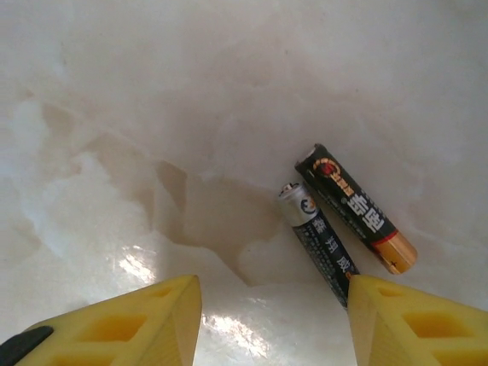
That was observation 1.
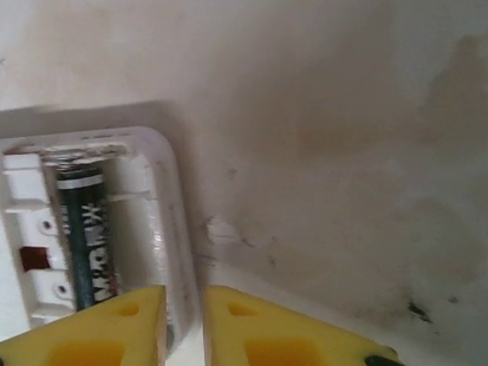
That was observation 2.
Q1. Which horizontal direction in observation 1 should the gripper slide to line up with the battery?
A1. Right.

